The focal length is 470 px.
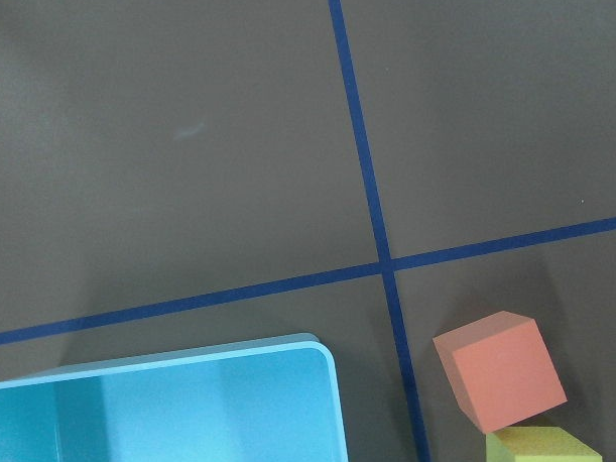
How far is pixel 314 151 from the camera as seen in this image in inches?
15.65

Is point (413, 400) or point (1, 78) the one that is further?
point (1, 78)

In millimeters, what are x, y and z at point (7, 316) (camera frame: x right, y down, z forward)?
(-256, 73, 398)

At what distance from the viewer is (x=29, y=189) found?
404 mm

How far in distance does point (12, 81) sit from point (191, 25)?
0.538 ft

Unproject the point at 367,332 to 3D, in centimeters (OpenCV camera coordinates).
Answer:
(4.9, 8.4, 38.8)

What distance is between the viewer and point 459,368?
0.329m

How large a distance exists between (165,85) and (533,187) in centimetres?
32.4

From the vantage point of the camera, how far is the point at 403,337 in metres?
0.387

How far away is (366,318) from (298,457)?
12.6 centimetres

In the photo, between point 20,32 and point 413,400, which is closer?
point 413,400

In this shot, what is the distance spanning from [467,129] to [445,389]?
0.713 feet

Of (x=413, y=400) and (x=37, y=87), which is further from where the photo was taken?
(x=37, y=87)

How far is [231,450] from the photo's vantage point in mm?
384

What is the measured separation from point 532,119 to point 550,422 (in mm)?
250

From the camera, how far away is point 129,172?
15.81 inches

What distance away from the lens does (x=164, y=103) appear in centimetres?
40.4

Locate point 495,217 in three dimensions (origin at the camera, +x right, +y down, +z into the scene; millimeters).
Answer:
(156, -11, 390)

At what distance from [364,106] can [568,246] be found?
20.6cm

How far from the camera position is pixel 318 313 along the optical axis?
390 millimetres

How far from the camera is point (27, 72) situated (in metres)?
0.409
